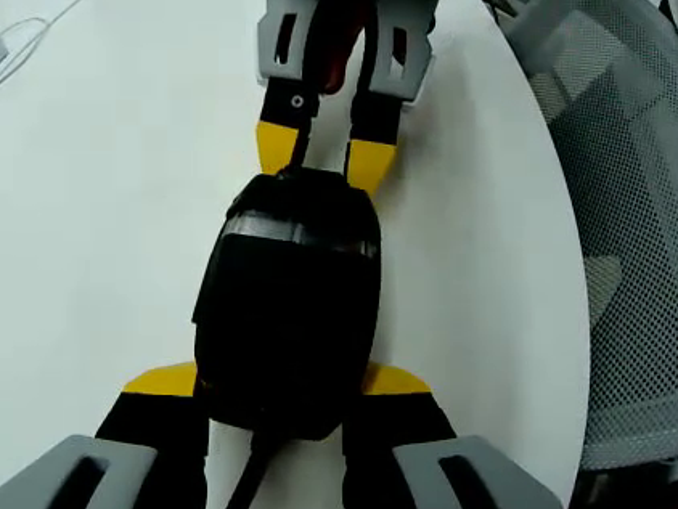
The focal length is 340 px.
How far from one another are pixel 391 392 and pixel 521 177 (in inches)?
7.60

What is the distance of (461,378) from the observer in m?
0.160

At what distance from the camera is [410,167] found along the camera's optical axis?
0.204 m

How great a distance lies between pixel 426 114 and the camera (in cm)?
22.8

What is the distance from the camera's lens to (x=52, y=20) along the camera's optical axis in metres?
0.255

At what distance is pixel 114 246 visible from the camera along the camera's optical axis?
0.520 feet

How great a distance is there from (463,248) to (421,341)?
0.193 feet

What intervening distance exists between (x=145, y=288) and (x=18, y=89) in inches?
11.44

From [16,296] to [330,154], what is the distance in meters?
0.217

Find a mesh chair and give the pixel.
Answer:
[649,220]

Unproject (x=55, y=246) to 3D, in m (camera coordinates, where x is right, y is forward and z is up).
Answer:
(-0.167, 0.151, -0.001)

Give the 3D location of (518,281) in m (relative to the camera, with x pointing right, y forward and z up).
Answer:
(0.109, 0.186, -0.020)

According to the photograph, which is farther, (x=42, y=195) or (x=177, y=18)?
(x=177, y=18)

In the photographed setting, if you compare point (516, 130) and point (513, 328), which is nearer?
point (513, 328)

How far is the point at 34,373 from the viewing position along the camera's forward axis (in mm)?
120

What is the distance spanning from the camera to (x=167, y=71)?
220 mm

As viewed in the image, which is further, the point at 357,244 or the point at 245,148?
the point at 245,148

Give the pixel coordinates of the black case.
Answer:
(288, 301)

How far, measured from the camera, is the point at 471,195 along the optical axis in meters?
0.202
